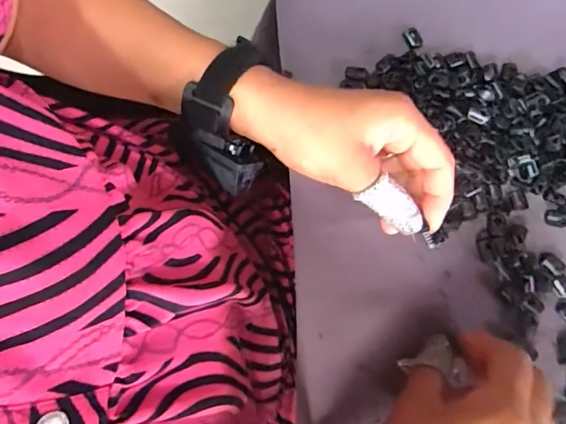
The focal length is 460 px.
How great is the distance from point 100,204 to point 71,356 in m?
0.06

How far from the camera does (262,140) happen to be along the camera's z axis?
0.923 ft

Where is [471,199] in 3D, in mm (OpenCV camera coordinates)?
(134, -10, 345)

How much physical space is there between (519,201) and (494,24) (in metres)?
0.13

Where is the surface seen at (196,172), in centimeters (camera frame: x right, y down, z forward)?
(-7.3, -3.4, 38.5)

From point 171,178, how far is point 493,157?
0.23m

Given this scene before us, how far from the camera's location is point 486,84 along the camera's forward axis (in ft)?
1.13

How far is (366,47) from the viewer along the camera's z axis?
34.7cm

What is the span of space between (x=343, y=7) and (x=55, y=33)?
20.7 centimetres

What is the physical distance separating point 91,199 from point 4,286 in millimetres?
46

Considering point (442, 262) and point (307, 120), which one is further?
point (442, 262)

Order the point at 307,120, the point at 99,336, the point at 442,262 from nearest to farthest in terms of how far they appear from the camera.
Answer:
the point at 99,336 → the point at 307,120 → the point at 442,262

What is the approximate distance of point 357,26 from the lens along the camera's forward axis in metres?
0.34

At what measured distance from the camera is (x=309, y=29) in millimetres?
343

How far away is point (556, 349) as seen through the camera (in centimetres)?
34.6

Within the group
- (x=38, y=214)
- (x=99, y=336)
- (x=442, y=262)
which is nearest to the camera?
(x=38, y=214)

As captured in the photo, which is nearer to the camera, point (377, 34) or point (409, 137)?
point (409, 137)

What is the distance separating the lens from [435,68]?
34.1cm

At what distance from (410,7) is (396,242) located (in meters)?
0.18

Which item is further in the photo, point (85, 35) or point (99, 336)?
point (85, 35)

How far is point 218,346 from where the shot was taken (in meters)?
0.29

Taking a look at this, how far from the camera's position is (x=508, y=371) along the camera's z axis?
270mm

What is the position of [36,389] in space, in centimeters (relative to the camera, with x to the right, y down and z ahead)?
(-9.2, 6.5, 17.4)
